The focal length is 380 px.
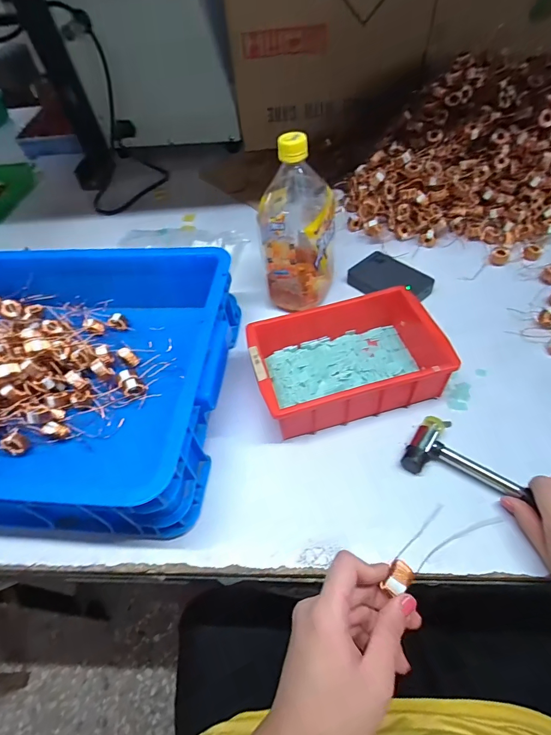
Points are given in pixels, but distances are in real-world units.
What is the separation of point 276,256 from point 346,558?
0.345m

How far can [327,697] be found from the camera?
20.5cm

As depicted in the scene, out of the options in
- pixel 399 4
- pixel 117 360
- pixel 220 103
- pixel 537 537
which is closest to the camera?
pixel 537 537

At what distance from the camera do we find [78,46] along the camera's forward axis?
72.5 cm

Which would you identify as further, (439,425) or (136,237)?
(136,237)

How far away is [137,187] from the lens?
0.803 meters

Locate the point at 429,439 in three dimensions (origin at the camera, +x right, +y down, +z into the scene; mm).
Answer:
(153, 72, 366)

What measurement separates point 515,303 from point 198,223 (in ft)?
1.713

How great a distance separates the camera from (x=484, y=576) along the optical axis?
0.307 m

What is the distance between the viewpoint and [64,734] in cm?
79.8

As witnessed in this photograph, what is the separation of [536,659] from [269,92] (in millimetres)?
958

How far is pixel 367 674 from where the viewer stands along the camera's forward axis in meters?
0.213

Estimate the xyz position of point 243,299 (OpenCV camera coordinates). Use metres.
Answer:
(-0.053, -0.109, 0.622)

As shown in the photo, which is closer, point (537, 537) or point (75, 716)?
point (537, 537)

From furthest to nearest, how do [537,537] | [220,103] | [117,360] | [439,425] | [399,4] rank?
1. [220,103]
2. [399,4]
3. [117,360]
4. [439,425]
5. [537,537]

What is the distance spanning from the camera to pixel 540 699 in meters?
0.390

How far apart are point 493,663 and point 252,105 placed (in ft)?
3.142

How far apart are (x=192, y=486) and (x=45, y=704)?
931 mm

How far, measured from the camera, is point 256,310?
0.616 meters

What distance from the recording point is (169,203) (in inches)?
30.49

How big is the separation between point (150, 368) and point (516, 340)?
452 mm

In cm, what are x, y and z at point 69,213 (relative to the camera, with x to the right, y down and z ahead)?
(-39.9, -29.6, 75.2)
